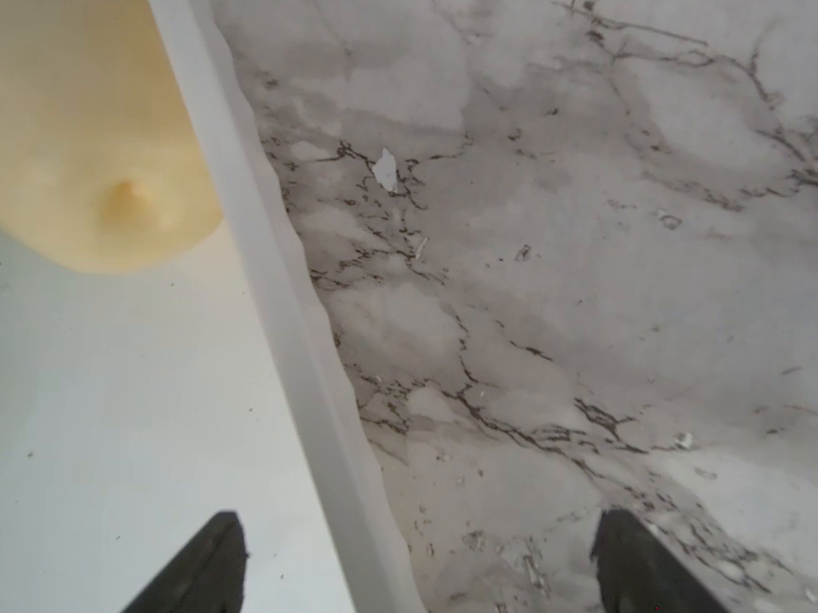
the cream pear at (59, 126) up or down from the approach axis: up
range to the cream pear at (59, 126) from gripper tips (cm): 11
